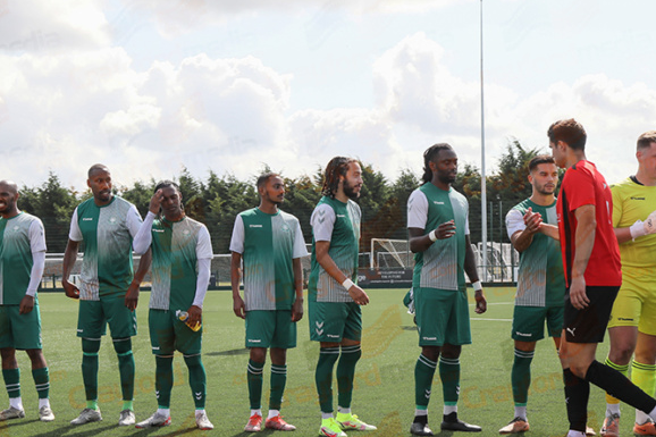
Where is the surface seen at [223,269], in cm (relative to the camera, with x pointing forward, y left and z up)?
(4746, 596, -290)

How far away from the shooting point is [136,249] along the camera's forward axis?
7.24m

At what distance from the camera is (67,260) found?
24.8 ft

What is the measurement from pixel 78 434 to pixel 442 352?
2.98 metres

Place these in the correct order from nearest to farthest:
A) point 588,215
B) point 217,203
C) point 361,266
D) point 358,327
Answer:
point 588,215, point 358,327, point 361,266, point 217,203

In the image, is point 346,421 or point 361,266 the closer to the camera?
point 346,421

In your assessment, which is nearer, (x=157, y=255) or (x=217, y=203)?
(x=157, y=255)

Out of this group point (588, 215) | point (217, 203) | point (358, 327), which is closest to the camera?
point (588, 215)

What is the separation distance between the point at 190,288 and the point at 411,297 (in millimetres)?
1856

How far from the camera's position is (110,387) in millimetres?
9161

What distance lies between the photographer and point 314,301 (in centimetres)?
664

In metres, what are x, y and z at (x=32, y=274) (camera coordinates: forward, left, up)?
(7.33, 2.65, -0.50)

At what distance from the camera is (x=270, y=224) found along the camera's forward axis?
6.91 m

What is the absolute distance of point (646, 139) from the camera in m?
6.36

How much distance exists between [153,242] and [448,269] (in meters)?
2.44

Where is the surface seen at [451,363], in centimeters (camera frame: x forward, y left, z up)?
(675, -96, -115)

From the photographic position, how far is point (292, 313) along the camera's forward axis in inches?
269

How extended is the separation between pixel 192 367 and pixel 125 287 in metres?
0.95

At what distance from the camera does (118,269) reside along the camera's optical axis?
718 cm

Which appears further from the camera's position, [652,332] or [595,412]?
[595,412]

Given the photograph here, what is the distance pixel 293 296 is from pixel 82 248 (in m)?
2.15

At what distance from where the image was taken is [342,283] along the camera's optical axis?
653 centimetres

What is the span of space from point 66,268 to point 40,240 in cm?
46
